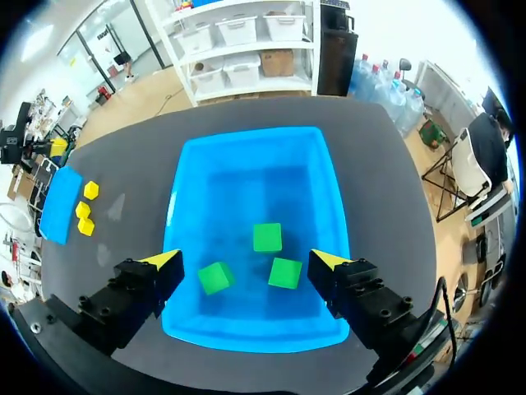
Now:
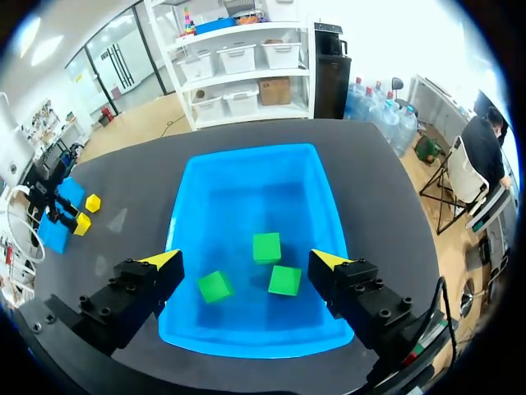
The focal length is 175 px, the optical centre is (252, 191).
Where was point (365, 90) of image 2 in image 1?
[371, 67]
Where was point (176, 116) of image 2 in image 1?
[175, 89]
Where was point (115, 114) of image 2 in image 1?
[112, 92]
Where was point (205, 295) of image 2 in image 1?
[205, 287]
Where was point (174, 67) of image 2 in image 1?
[171, 41]
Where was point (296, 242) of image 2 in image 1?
[297, 232]
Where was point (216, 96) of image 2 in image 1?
[216, 68]
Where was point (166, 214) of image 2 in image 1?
[164, 201]
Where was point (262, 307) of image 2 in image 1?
[262, 299]
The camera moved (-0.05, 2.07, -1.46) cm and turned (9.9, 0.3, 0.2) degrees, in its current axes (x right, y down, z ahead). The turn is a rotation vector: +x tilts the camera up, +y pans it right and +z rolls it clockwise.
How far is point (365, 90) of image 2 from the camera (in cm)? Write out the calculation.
Match in image 1: (371, 67)
Lens distortion: too large to triangulate
Estimated depth ≈ 112.6 cm
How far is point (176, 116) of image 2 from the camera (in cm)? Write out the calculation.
Match in image 1: (175, 89)
Lens distortion: too large to triangulate
Estimated depth ≈ 198.5 cm
